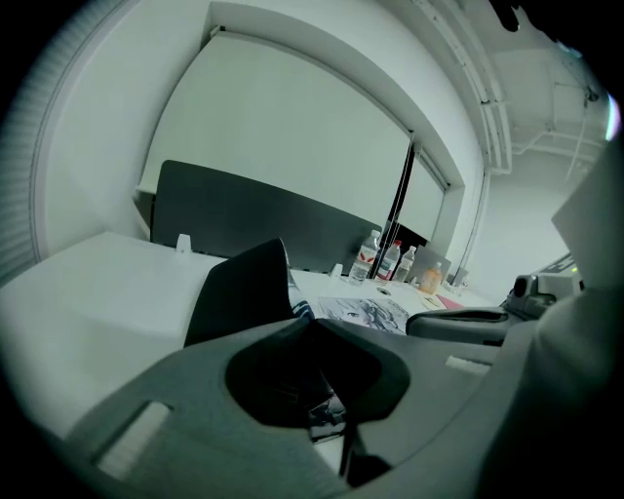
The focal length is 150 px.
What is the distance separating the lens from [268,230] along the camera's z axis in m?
0.436

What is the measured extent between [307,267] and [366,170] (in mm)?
598

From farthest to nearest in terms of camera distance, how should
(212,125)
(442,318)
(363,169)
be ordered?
(363,169), (212,125), (442,318)

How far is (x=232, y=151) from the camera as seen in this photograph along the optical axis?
1.521 ft

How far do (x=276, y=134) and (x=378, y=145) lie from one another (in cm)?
56.0

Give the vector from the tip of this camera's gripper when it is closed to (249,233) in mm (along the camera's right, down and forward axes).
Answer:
(-194, -97, 309)

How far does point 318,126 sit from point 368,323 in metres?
0.772

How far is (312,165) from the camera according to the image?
59.7 cm

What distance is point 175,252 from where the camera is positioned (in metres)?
0.343

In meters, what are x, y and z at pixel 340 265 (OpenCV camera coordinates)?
(0.116, 0.070, 0.578)

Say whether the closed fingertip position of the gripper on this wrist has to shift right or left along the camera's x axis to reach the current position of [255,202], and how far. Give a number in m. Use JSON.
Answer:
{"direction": "left", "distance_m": 0.166}

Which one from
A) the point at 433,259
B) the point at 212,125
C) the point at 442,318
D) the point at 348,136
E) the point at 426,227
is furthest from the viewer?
the point at 426,227

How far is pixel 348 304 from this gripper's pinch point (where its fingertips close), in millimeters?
336

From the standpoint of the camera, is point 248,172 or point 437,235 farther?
point 437,235

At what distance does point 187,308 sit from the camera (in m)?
0.204

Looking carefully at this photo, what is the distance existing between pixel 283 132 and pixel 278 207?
0.364 m

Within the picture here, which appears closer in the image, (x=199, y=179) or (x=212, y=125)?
(x=199, y=179)

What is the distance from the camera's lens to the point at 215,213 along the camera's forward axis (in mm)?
365

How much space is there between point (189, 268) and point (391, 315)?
0.595m

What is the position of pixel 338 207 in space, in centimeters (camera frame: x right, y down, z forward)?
(13.6, -20.5, 71.3)

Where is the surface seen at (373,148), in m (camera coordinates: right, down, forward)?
(0.339, -0.543, 0.679)

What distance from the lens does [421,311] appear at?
497mm

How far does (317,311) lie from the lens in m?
0.336

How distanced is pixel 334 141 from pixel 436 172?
113.1 centimetres

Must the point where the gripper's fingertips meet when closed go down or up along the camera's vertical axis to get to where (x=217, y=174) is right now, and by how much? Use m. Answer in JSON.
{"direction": "up", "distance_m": 0.250}

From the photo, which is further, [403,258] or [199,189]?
[403,258]

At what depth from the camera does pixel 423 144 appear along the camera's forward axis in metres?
0.825
